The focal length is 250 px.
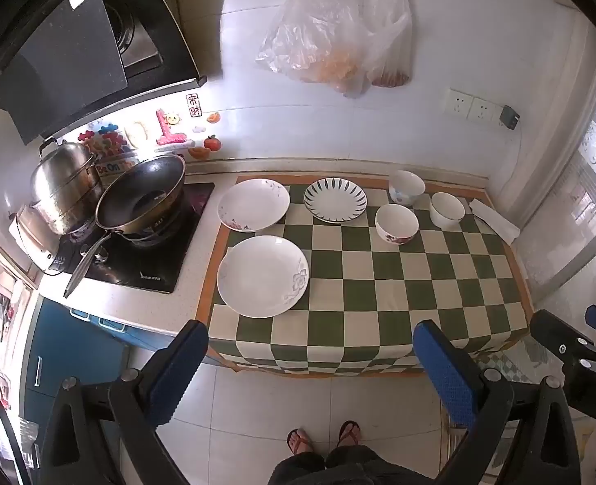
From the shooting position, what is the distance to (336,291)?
0.542m

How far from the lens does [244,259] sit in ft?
1.963

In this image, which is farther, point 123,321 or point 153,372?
point 123,321

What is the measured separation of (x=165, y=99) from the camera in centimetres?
59.5

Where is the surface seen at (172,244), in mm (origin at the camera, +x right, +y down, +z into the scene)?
(-348, 3, 636)

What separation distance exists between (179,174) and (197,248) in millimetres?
219

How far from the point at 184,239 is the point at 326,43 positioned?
1.931 ft

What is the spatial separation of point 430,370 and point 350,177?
74.2cm

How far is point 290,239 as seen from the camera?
633mm

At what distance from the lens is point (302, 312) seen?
51.5 cm

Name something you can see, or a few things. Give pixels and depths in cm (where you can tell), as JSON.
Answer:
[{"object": "folded white cloth", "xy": [495, 220], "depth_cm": 62.1}, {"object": "wok", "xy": [142, 199], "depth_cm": 67.5}, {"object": "blue-striped plate", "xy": [334, 200], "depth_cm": 71.1}, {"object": "steel pot", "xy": [65, 187]}, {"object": "dark-rimmed white bowl", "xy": [447, 210], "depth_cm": 63.8}, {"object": "taller back bowl", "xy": [406, 187], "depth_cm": 69.6}]

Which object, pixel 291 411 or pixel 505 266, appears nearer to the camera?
pixel 505 266

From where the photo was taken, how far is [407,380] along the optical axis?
1.047 meters

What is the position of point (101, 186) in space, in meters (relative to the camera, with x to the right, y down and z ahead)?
(-0.706, -0.205, 0.679)

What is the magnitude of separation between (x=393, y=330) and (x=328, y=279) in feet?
0.604

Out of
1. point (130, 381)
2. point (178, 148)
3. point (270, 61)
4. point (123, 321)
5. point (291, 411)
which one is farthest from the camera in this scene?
point (291, 411)

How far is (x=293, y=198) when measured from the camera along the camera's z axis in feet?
2.369

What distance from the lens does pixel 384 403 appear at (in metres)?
0.987
